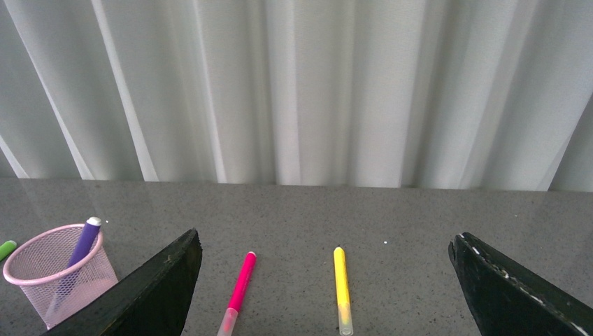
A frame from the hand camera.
Query: If the wrist camera rolled 180 degrees about its lens axis, on which side of the pink pen near x=231, y=313 would the yellow marker near x=345, y=316 appear, right or left?
Result: Left.
Query: Turning the picture a quarter turn clockwise, is the yellow marker near x=345, y=316 then below or above the pink pen near x=231, y=313?
Result: Below.
